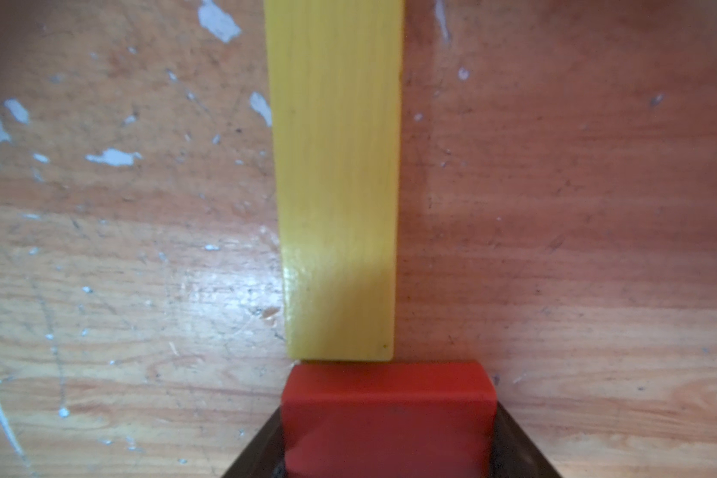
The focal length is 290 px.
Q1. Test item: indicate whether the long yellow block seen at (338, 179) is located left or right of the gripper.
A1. Aligning the TCP with the long yellow block seen at (338, 179) requires a shift to the left.

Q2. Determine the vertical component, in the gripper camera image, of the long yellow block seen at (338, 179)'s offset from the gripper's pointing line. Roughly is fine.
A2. Seen from the wrist camera, the long yellow block seen at (338, 179) sits off the gripper axis vertically, at 3 in up.

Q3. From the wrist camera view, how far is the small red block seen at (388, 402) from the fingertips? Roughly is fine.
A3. The Euclidean distance from the gripper fingertips to the small red block seen at (388, 402) is 1 in.

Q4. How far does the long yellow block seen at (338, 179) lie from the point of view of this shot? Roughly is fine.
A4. The camera is separated from the long yellow block seen at (338, 179) by 3 in.

